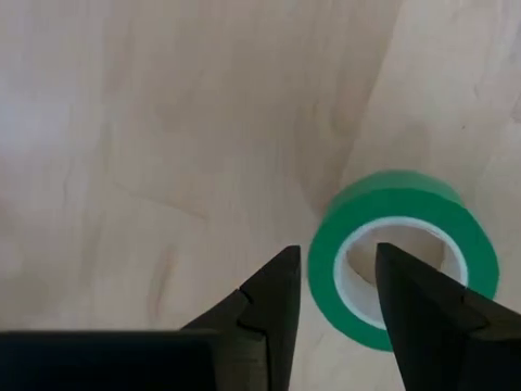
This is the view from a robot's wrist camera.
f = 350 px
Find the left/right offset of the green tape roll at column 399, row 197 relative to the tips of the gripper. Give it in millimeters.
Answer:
right: 19 millimeters
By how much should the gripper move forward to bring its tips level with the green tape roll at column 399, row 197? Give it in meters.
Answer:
approx. 0.007 meters
